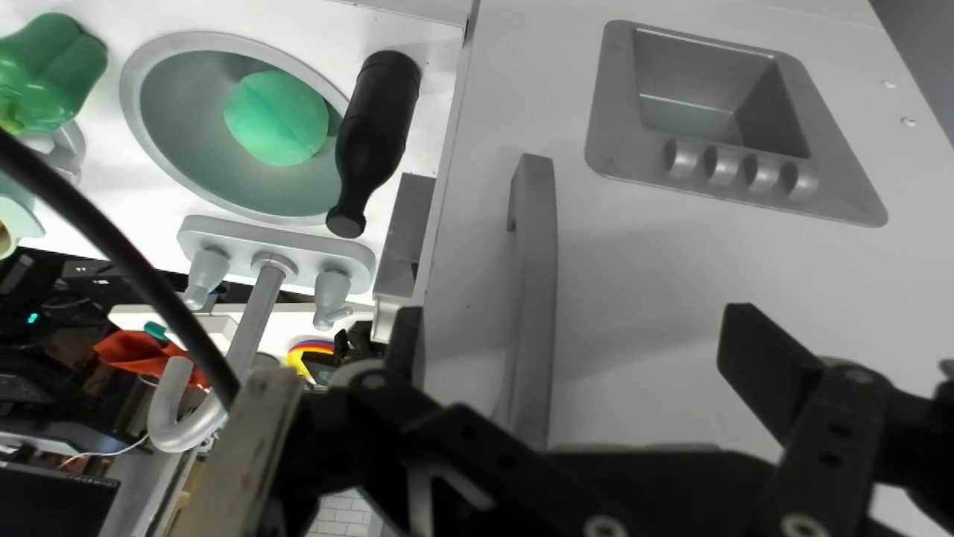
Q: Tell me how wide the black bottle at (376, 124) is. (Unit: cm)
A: 3.2 cm
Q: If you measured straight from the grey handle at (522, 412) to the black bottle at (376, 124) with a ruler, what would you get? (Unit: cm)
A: 16.7 cm
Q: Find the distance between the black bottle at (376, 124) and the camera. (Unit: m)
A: 0.263 m
